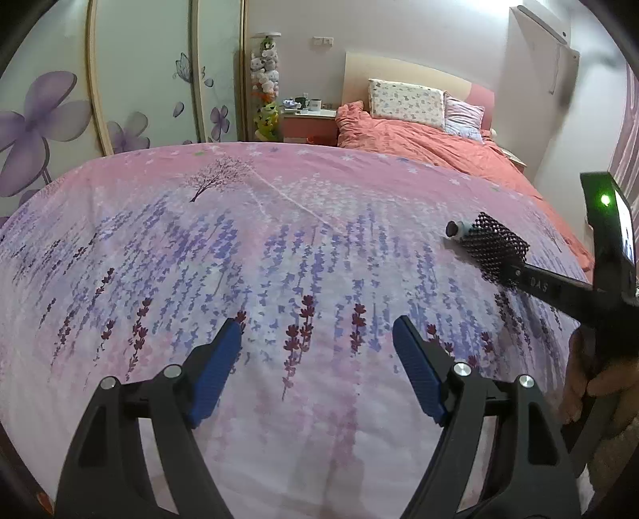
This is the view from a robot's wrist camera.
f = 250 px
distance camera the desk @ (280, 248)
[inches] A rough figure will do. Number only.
8
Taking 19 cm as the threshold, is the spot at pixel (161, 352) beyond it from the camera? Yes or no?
no
